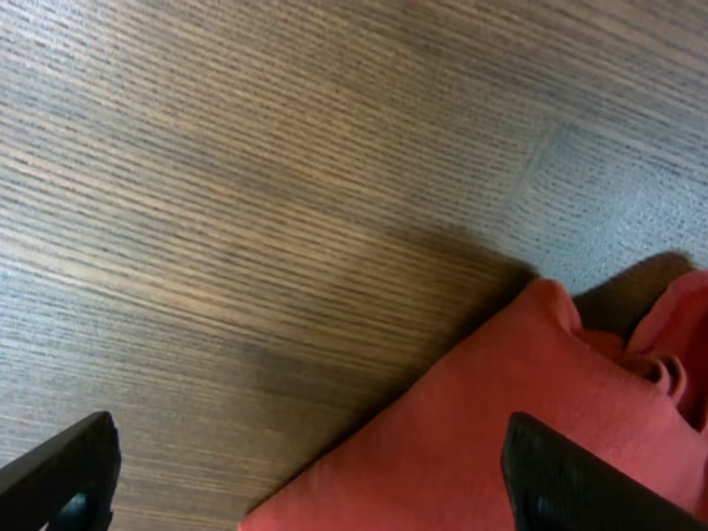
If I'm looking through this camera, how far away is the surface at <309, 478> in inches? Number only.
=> 7.0
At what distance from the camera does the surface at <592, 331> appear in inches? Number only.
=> 7.1
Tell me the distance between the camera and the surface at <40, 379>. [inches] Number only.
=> 5.9
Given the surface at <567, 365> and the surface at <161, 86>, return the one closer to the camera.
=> surface at <161, 86>
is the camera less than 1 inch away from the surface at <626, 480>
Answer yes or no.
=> No.
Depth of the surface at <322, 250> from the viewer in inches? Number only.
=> 5.9
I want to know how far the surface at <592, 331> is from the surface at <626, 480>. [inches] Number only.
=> 4.8
